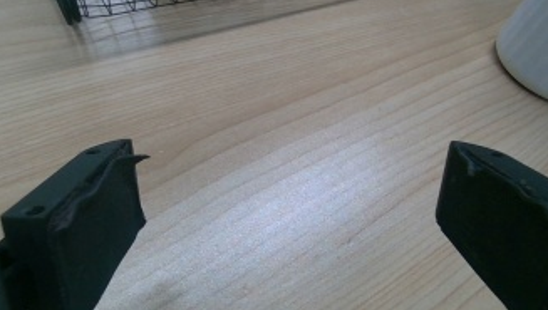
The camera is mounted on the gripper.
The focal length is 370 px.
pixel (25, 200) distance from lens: 69 millimetres
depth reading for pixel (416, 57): 241 millimetres
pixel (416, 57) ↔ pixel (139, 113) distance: 176 millimetres
